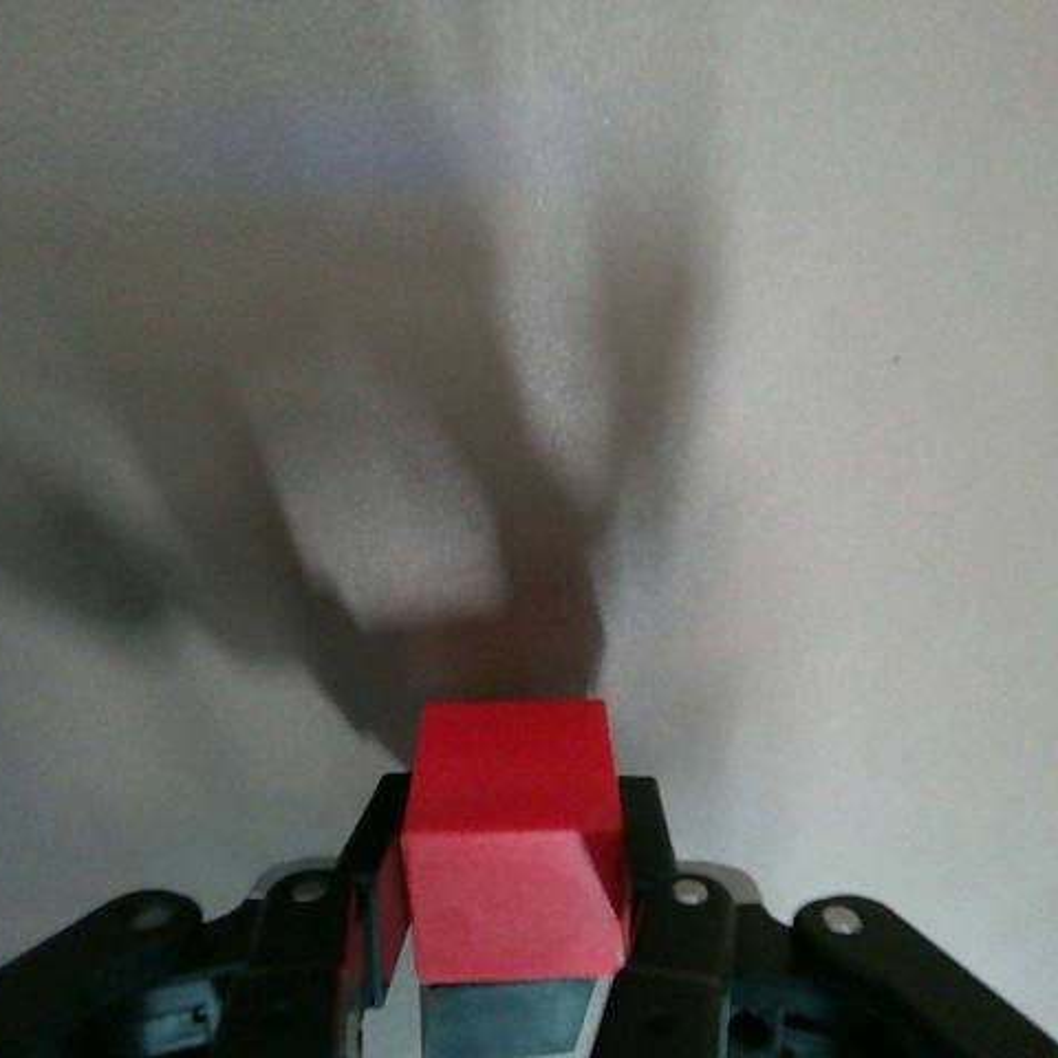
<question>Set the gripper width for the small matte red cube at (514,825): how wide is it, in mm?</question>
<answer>35 millimetres</answer>
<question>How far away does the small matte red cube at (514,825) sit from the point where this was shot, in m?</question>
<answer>0.136 metres</answer>
